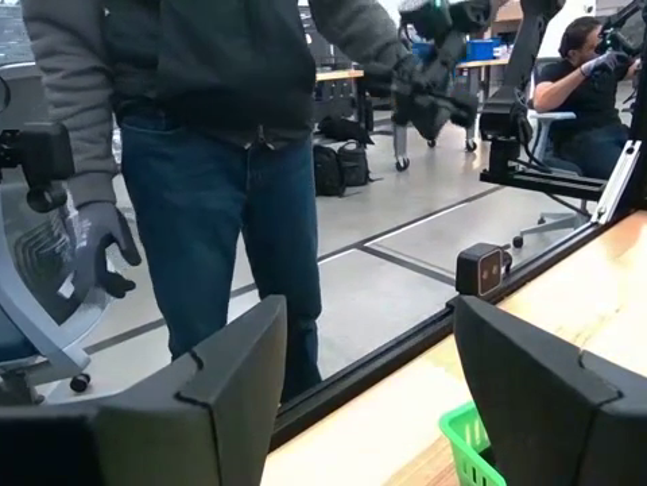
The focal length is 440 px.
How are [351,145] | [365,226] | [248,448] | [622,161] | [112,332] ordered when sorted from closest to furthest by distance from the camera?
1. [248,448]
2. [622,161]
3. [112,332]
4. [365,226]
5. [351,145]

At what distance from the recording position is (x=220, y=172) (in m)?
0.69

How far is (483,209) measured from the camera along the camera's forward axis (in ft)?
10.23

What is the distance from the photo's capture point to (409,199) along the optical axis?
11.245 feet

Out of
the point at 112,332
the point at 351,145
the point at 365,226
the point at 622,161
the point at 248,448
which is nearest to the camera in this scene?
the point at 248,448

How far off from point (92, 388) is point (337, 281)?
118.8 cm

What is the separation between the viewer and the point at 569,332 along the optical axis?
1.319 feet

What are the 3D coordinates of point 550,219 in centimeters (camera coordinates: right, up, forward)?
(147.2, 15.3, 279.0)

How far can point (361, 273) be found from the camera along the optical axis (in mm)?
2308

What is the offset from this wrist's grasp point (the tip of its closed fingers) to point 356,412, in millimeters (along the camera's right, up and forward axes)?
(12, -110, 222)

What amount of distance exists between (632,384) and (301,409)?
29.2 centimetres

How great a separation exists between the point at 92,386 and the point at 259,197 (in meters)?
1.05

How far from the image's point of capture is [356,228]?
2.90 m

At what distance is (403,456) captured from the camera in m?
0.29

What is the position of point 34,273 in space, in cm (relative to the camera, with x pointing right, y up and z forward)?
(-58.6, -6.2, 89.9)

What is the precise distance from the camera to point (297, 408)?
0.33m

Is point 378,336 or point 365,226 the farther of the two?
point 365,226

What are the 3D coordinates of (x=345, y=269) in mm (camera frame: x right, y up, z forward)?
(121, -142, 2377)

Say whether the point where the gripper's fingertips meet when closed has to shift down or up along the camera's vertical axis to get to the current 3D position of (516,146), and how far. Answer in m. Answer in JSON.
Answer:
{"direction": "up", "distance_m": 0.211}

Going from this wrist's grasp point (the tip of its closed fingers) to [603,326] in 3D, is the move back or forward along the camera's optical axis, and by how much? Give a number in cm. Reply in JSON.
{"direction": "forward", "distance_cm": 29.8}

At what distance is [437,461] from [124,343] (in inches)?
63.50

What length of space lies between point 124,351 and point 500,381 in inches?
68.16

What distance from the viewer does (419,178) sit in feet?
13.06

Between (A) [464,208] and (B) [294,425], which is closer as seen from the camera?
(B) [294,425]

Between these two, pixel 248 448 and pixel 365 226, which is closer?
pixel 248 448

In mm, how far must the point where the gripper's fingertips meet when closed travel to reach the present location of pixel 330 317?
1841

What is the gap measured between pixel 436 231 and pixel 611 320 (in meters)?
2.43
